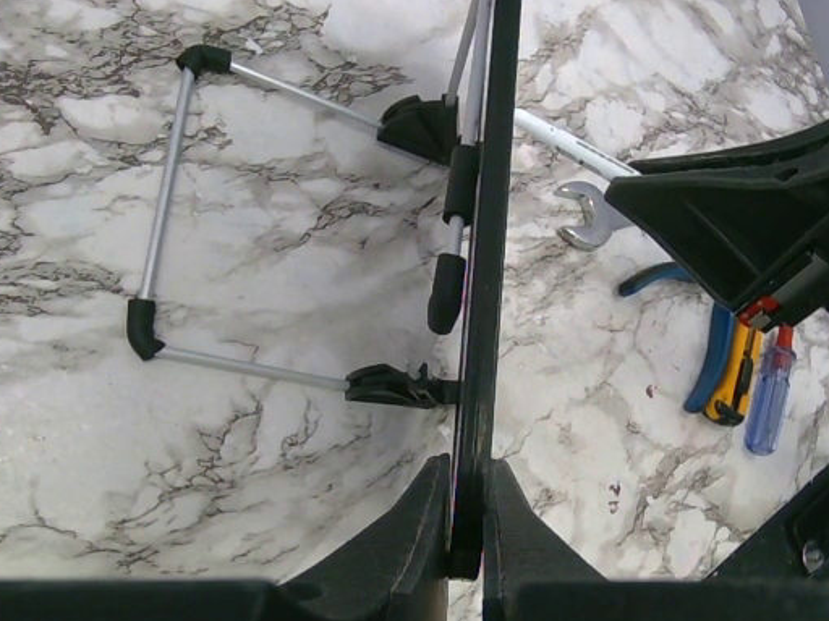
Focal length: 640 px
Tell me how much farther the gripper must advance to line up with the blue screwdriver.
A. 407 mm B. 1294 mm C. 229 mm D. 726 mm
C.
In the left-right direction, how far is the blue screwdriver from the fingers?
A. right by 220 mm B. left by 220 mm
A.
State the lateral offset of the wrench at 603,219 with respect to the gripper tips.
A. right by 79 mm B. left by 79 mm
A.
